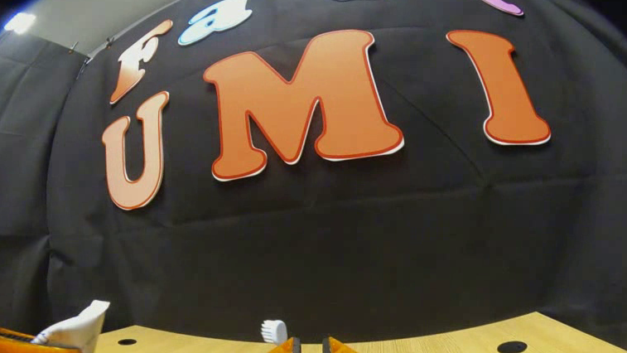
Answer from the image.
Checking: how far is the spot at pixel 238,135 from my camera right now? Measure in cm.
around 50.7 cm

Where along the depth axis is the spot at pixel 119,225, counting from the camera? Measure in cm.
around 58.5 cm

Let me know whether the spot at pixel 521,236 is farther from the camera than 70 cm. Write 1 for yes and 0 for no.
0

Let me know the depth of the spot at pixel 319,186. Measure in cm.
around 47.3 cm

